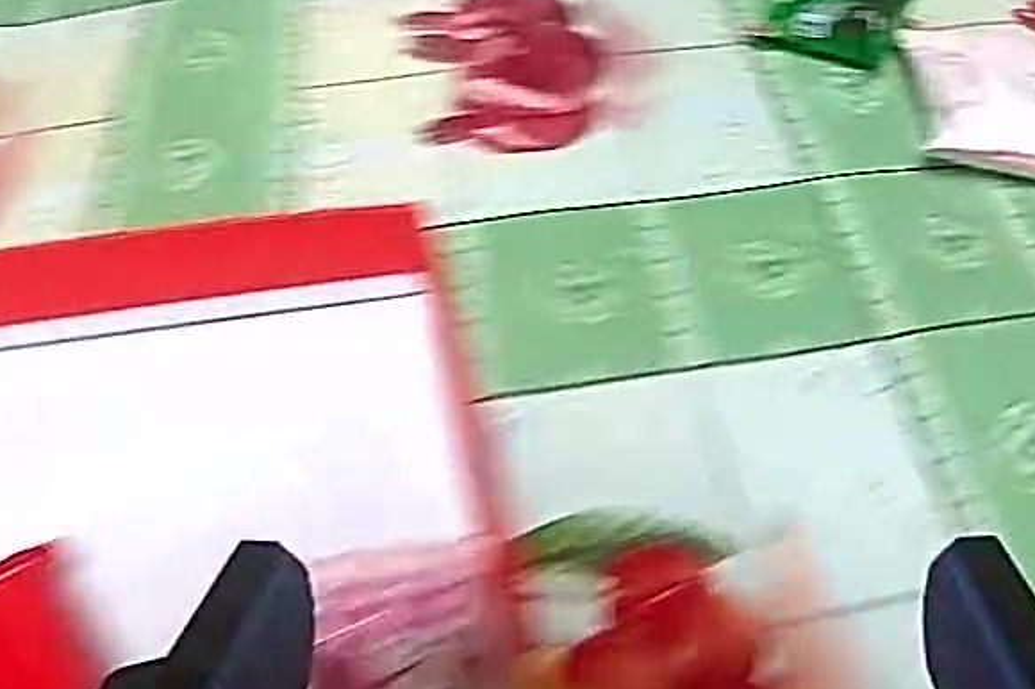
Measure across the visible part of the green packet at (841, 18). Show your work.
Actual span ≈ 4.3 cm
Edges: (772, 2), (902, 33)
Span in pixels = √((902 − 772)² + (33 − 2)²) = 134 px
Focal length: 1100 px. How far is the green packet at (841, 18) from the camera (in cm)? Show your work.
Depth = focal length × actual span / span in pixels = 1100 × 4.3 / 134 = 35.3 cm
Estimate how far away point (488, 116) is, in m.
0.319
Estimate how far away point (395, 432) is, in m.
0.234
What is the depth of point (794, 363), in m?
0.258
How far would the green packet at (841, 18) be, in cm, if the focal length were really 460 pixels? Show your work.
Depth = focal length × actual span / span in pixels = 460 × 4.3 / 134 = 14.8 cm
